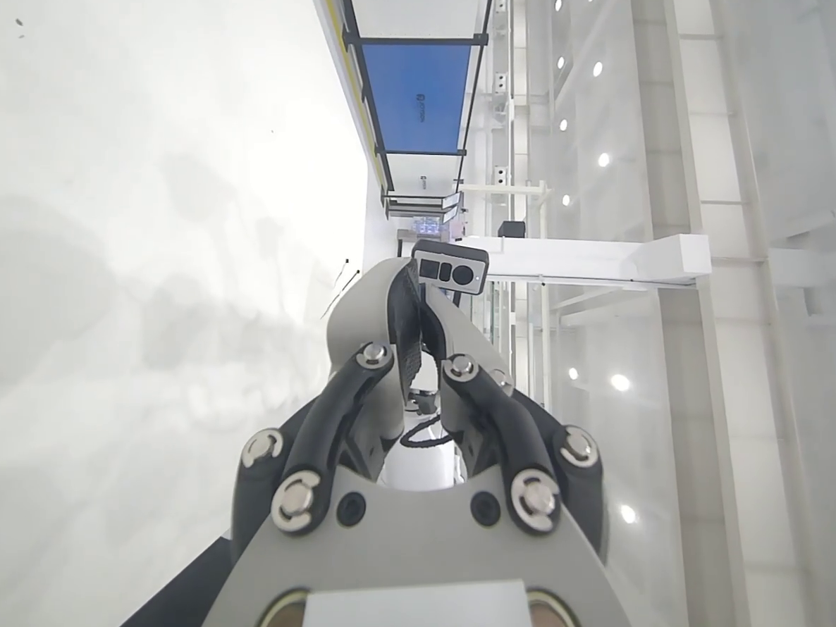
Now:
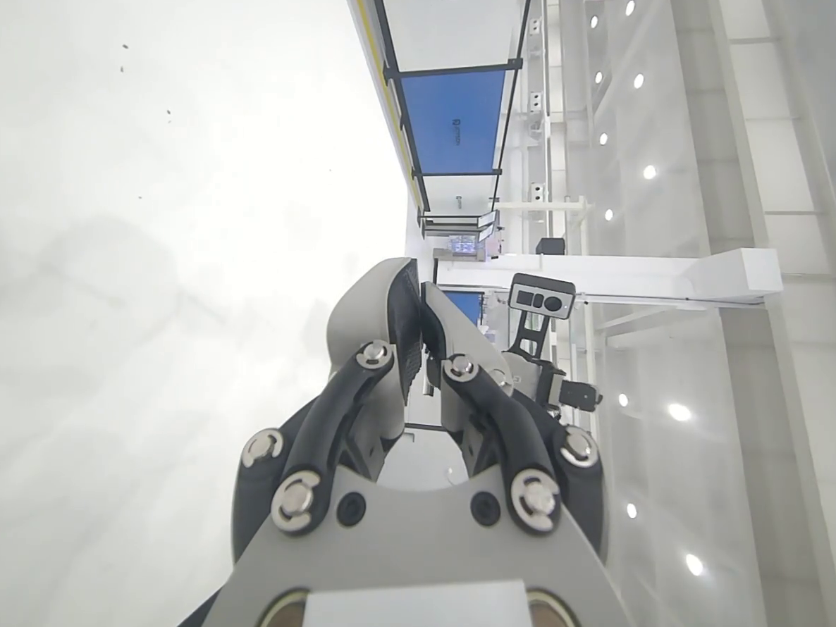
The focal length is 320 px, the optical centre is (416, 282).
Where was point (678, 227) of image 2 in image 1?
[626, 213]
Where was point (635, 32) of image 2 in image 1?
[596, 18]
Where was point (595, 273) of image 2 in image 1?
[552, 256]
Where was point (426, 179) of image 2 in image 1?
[390, 156]
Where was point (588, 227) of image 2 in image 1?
[546, 211]
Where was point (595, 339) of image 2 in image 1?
[550, 318]
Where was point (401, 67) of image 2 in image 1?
[362, 33]
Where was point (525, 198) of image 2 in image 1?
[489, 181]
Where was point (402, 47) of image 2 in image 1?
[363, 11]
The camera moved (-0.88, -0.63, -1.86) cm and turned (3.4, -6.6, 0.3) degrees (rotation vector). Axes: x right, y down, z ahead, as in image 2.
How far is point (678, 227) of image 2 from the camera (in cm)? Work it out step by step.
Match in image 1: (626, 213)
Lens distortion: small
Without the rotation = (626, 213) rotated by (-3.4, 6.6, -0.3) degrees = (680, 226)
Parallax in x = 680 − 678 = 2 px, too small to triangulate
Depth by eye ≈ 331.5 cm
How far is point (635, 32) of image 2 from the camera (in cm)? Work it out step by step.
Match in image 1: (596, 18)
Lens distortion: small
Without the rotation = (596, 18) rotated by (-3.4, 6.6, -0.3) degrees = (636, 30)
Parallax in y = 30 − 32 = -2 px, too small to triangulate
Depth by eye ≈ 390.5 cm
